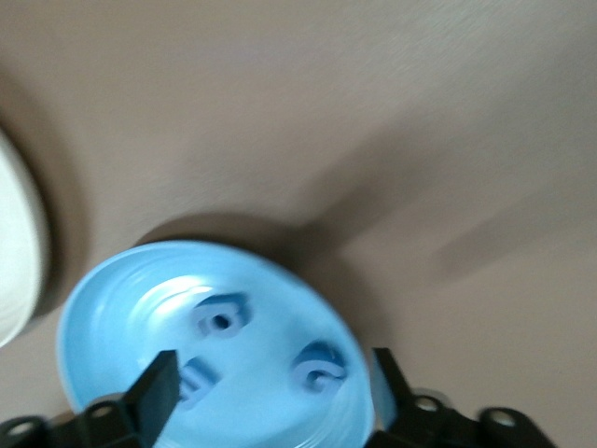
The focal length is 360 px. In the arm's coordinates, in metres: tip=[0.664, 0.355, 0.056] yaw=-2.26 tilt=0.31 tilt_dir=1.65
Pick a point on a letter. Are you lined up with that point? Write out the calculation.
Letter: at (317, 365)
Spot straight below the gripper: (295, 312)
Gap right in the image: about 0.014 m
Gap up in the image: about -0.025 m
Image right, in the arm's axes = (cos(yaw), sin(yaw)) = (cos(-2.26), sin(-2.26)) = (-0.636, -0.772)
Image up, in the arm's axes = (-sin(yaw), cos(yaw)) = (0.772, -0.636)
Move = gap right * image right + gap up * image up = 0.014 * (-0.636, -0.772) + (-0.025) * (0.772, -0.636) = (-0.028, 0.005) m
Target = tip + move = (0.664, 0.355) + (-0.028, 0.005) = (0.636, 0.360) m
Distance to move = sqrt((-0.028)^2 + 0.005^2) = 0.028 m
Lined up (within 0.02 m)? 0.028 >= 0.02, so no
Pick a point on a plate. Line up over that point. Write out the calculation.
Plate: at (122, 308)
Spot straight below the gripper: (295, 312)
Gap right in the image: about -0.103 m
Gap up in the image: about -0.004 m
Image right, in the arm's axes = (cos(yaw), sin(yaw)) = (cos(-2.26), sin(-2.26)) = (-0.636, -0.772)
Image up, in the arm's axes = (-sin(yaw), cos(yaw)) = (0.772, -0.636)
Move = gap right * image right + gap up * image up = -0.103 * (-0.636, -0.772) + (-0.004) * (0.772, -0.636) = (0.062, 0.082) m
Target = tip + move = (0.664, 0.355) + (0.062, 0.082) = (0.726, 0.437) m
Distance to move = sqrt(0.062^2 + 0.082^2) = 0.103 m
Lined up to begin with (within 0.02 m)? 0.103 >= 0.02, so no
